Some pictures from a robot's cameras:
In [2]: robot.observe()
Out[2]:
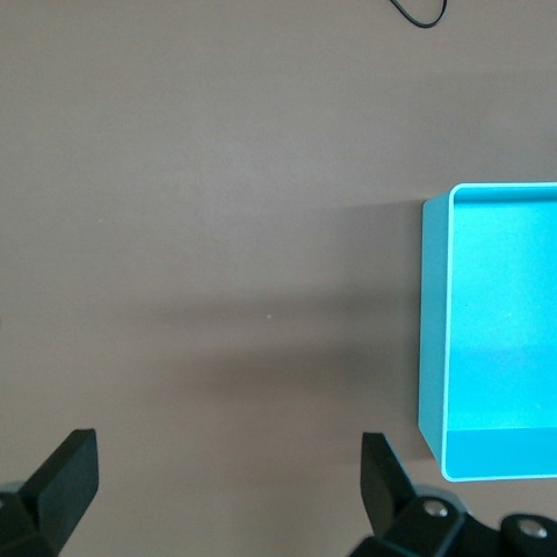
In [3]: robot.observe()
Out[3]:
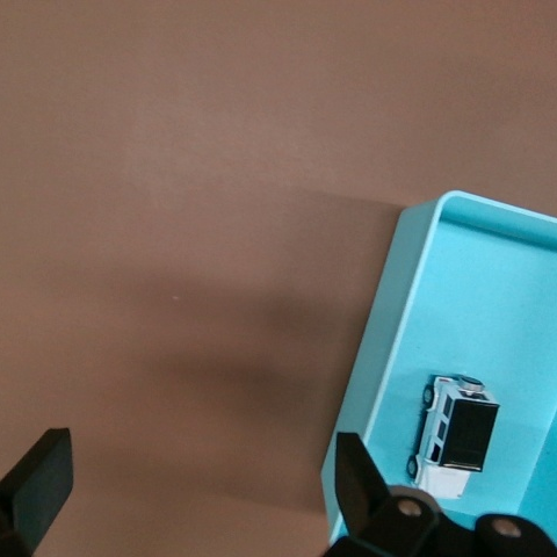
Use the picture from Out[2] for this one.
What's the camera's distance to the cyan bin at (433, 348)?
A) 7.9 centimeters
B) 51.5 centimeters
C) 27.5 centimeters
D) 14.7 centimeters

B

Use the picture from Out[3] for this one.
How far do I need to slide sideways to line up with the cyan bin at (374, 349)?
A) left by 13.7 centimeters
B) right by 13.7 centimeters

B

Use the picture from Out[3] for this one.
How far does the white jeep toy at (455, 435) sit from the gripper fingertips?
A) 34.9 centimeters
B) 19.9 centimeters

A

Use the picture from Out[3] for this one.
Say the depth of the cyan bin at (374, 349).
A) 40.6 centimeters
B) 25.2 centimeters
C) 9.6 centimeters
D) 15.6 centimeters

A

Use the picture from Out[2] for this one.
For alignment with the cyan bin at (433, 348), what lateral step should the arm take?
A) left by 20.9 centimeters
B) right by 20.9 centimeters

B

